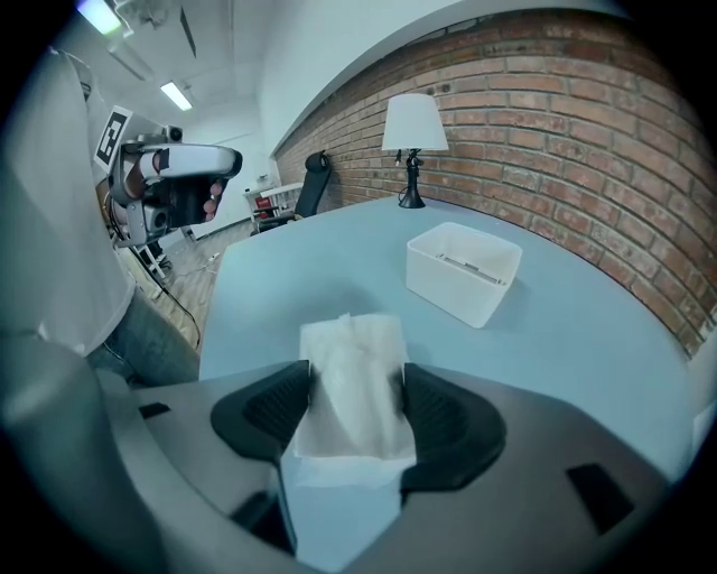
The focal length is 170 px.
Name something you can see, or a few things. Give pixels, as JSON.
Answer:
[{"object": "tissues", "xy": [353, 382]}]

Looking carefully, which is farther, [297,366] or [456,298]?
[456,298]

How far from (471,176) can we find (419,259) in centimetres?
53.6

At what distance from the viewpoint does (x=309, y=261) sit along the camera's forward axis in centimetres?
33.2

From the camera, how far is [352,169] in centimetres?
104.1

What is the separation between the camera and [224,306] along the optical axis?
0.826 ft

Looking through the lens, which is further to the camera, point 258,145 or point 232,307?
point 258,145

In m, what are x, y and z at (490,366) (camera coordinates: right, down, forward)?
(0.137, 0.085, 0.136)

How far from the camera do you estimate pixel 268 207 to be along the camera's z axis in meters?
1.401

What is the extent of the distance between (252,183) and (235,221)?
3.135 feet

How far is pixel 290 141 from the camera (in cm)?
187.3

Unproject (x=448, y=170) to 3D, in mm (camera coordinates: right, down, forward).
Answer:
(348, -420, 522)

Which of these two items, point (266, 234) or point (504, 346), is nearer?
point (504, 346)

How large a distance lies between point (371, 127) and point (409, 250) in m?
0.954

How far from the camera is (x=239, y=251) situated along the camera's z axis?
0.434 m

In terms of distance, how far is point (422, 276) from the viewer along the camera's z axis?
20.3 cm

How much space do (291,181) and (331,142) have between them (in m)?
1.833

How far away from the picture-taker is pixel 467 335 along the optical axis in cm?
16.8
